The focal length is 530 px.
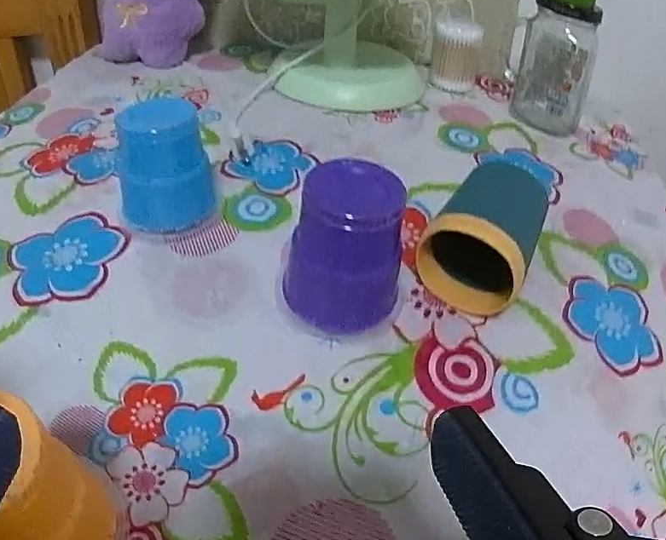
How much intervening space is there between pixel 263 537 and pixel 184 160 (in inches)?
8.94

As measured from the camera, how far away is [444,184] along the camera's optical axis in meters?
0.425

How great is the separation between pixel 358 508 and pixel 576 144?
452mm

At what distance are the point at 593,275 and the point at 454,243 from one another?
11.5 centimetres

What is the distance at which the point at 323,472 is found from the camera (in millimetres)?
235

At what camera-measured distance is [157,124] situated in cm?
30.2

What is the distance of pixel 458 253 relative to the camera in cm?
34.7

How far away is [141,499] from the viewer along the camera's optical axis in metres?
0.211

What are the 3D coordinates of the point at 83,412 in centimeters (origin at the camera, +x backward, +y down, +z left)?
(-24.1, 7.5, 12.6)

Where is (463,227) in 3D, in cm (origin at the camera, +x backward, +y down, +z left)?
(-29.0, -2.3, -7.4)

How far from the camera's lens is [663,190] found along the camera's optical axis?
0.469 meters

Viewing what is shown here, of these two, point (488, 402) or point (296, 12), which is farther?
point (296, 12)

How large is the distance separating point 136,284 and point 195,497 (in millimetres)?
149

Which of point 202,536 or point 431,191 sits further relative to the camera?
point 431,191

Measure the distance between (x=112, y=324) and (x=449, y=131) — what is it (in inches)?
14.33

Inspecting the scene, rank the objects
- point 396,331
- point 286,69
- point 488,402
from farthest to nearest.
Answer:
point 286,69 > point 396,331 > point 488,402

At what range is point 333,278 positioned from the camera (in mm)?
271

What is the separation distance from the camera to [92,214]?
36.1cm

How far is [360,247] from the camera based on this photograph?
10.23 inches

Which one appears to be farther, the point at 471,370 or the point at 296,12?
the point at 296,12

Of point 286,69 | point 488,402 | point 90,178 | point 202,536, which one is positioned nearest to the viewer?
point 202,536

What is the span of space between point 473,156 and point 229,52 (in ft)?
1.137

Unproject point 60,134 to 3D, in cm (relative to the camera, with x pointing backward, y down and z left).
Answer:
(-44.7, -13.4, 26.0)
